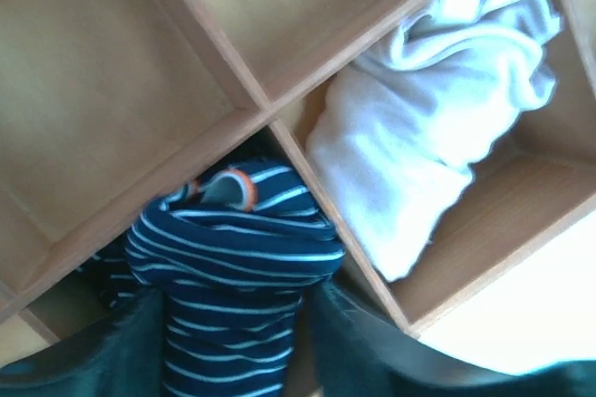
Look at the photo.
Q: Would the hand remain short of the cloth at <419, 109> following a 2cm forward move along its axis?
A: Yes
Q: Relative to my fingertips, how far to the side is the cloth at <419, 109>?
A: Right 6.1cm
